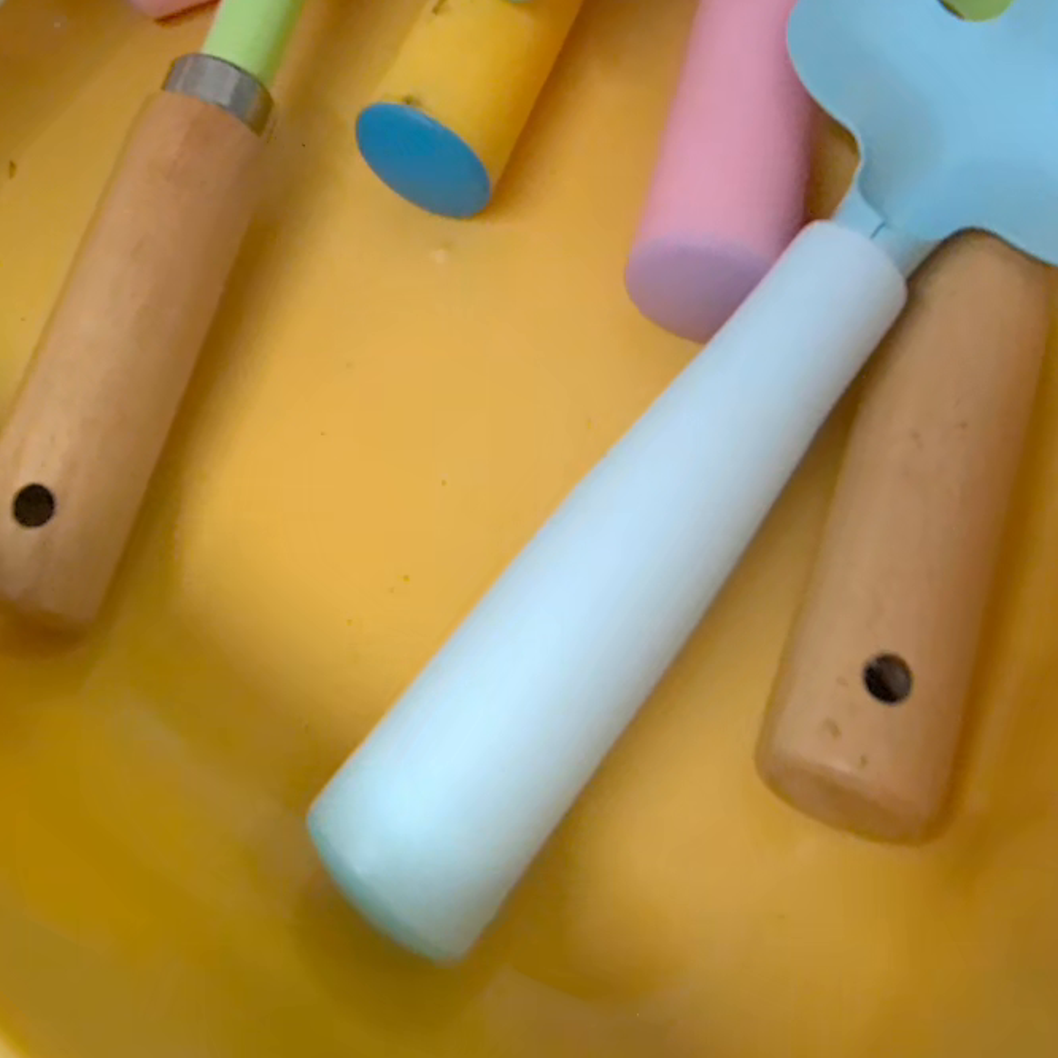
If you stuck a marker halfway between the wooden handles and the glossy pale blue rake, which side of the marker would the glossy pale blue rake be on, right or left?
a: left
b: right
Answer: b
Supposing the image were spun a quarter turn four times, would the wooden handles lie to the left or right of the glossy pale blue rake?
a: left
b: right
Answer: a
If someone viewed this photo upside down, would the wooden handles look higher than the glossy pale blue rake to them?
a: yes
b: no
Answer: a
